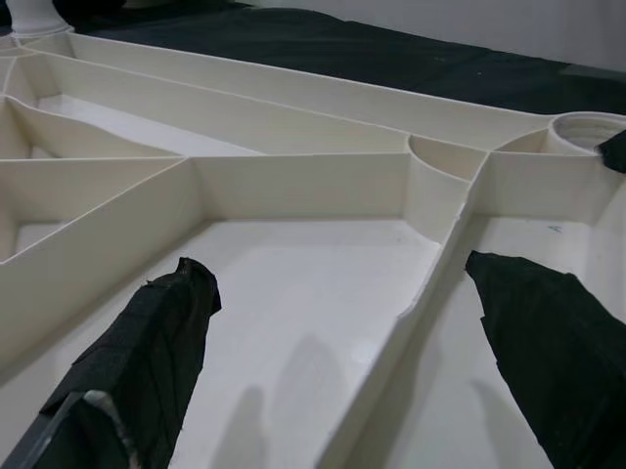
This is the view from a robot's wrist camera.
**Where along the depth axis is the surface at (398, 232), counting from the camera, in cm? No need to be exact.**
approximately 22 cm

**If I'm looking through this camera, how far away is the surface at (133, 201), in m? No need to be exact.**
approximately 0.18 m

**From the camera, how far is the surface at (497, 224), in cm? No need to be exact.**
approximately 21 cm

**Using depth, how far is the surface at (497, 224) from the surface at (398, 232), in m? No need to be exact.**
approximately 0.05 m

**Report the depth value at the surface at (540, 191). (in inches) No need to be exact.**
approximately 8 in

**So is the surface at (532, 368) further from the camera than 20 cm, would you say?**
no

